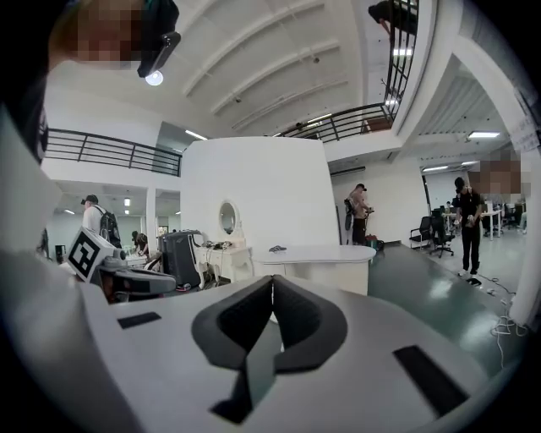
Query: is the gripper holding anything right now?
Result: nothing that i can see
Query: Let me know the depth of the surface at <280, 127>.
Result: About 5.8 m
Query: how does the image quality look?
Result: strong fisheye distortion, dark corners, a bit soft
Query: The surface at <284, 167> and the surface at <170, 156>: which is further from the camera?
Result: The surface at <170, 156>
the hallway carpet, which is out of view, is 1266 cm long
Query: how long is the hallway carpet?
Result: 1266 cm
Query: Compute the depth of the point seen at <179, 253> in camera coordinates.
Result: About 2.0 m
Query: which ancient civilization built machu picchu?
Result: machu picchu was built by the inca in the 15th century.
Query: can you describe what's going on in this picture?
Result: it's a wide fisheye view of a big indoor space with white walls, a green floor and an upper level with black railings. several people are standing around, and there's white furniture and some office chairs. a gripper with dark fingers is in the foreground.
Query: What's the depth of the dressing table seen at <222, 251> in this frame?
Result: About 1.7 m
